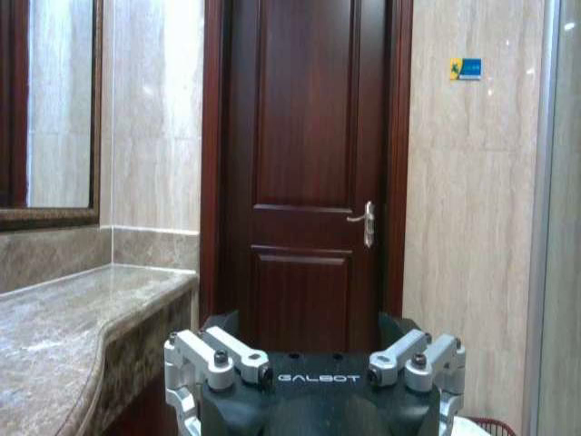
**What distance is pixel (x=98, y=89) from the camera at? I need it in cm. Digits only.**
111.8

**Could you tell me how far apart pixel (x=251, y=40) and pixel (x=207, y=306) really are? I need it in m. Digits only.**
0.888

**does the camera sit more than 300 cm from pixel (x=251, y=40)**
no

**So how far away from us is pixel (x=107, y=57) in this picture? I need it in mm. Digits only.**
1207

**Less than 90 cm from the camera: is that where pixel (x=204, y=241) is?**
no

